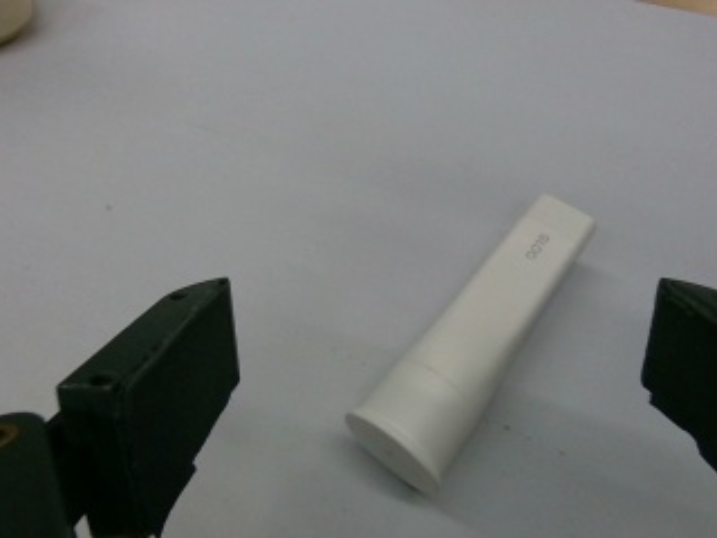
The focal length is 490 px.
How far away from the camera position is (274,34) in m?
0.23

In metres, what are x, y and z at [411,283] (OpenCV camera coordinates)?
(0.016, 0.004, 0.150)

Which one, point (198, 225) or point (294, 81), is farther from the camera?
point (294, 81)

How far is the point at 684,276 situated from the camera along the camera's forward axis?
0.482 ft

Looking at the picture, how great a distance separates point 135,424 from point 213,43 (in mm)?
206

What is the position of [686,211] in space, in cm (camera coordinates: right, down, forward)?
(11.5, -2.0, 16.1)

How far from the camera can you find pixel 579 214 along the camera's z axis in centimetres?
13.7

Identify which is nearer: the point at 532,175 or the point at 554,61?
the point at 532,175

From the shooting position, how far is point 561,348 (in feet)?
0.44

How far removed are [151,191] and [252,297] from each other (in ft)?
0.20

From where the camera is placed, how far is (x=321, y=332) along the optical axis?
142mm

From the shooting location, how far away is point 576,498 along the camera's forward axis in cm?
11.4

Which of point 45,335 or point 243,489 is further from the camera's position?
point 45,335

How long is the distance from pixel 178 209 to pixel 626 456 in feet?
0.51

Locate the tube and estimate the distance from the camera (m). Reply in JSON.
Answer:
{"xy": [480, 335], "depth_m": 0.115}

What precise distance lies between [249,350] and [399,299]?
46 mm

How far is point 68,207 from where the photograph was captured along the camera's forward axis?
17.4cm

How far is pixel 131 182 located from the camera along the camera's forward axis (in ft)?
0.59
